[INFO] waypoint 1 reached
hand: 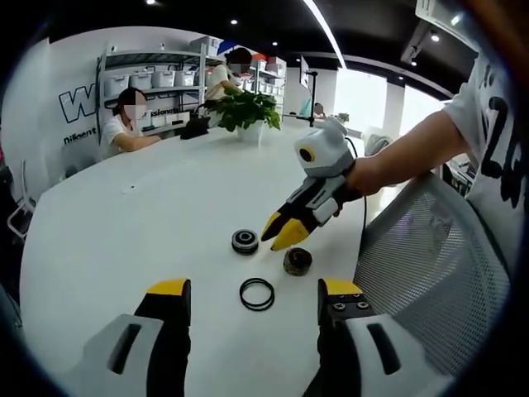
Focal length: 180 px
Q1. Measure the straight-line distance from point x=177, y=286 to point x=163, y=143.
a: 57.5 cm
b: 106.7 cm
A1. b

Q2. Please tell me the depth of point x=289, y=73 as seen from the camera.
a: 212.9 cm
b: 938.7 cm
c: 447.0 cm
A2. c

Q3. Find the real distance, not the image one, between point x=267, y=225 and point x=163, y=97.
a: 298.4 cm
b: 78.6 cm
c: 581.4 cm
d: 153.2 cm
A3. a

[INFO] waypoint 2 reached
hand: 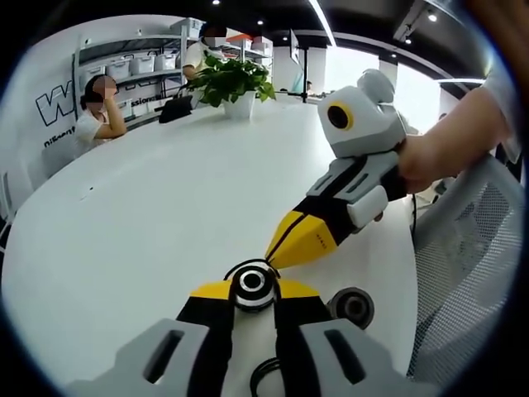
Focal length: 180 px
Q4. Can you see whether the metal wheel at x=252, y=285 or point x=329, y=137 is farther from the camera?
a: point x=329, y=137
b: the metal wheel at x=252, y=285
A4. a

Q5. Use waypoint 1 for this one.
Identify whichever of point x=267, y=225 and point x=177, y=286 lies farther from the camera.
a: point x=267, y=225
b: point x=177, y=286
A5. a

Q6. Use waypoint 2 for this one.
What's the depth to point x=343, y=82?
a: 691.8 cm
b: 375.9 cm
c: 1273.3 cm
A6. b

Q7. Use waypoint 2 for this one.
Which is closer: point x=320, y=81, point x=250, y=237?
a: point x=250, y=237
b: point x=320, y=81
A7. a

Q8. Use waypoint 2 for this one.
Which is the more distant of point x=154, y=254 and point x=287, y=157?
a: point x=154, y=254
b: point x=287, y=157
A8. b

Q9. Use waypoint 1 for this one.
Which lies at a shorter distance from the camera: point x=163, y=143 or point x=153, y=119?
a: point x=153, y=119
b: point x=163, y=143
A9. b

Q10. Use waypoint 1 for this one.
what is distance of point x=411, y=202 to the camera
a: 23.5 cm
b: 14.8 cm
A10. a

